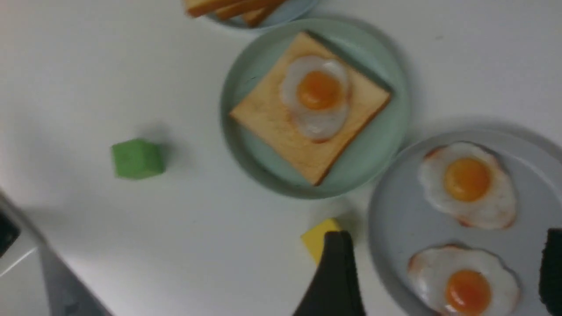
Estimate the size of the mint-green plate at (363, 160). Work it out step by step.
Actual size ≈ 18.6 cm
Edge pixels: (229, 149), (400, 67)
Size in the image = sqrt((400 - 229)^2 + (149 - 67)^2) = 190 px
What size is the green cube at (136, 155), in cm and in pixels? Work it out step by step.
Actual size ≈ 4.2 cm
Edge pixels: (132, 139), (142, 178)
Size in the image = sqrt((142 - 132)^2 + (178 - 139)^2) = 40 px
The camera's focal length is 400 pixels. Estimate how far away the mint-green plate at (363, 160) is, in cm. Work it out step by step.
Depth = focal length * actual size / size in the image = 400 * 18.6 / 190 = 39.2 cm
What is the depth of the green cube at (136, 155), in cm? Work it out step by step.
Depth = focal length * actual size / size in the image = 400 * 4.2 / 40 = 42.0 cm
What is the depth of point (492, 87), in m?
0.38
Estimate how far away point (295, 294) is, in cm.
38.8
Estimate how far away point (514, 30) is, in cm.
38.3
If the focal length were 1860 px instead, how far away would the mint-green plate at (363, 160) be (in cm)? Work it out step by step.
Depth = focal length * actual size / size in the image = 1860 * 18.6 / 190 = 182.1 cm
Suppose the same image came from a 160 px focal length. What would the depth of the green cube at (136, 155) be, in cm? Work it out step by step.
Depth = focal length * actual size / size in the image = 160 * 4.2 / 40 = 16.8 cm
